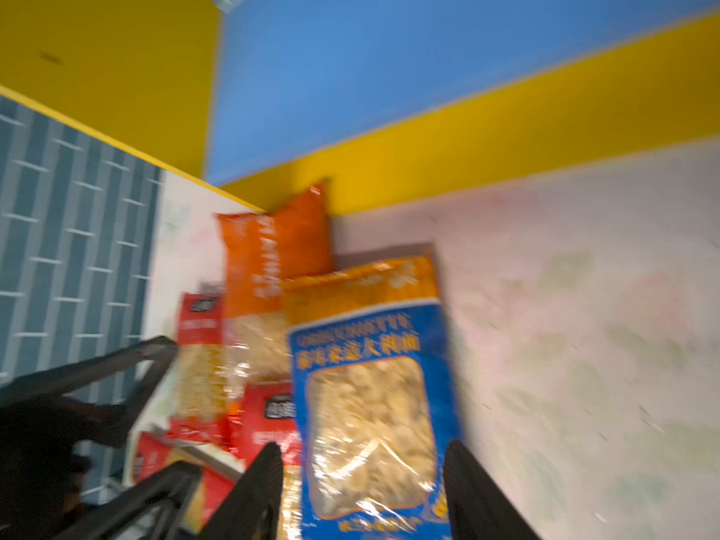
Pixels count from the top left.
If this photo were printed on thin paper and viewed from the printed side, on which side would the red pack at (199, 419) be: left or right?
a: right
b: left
b
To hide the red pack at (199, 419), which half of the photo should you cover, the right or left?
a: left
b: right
a
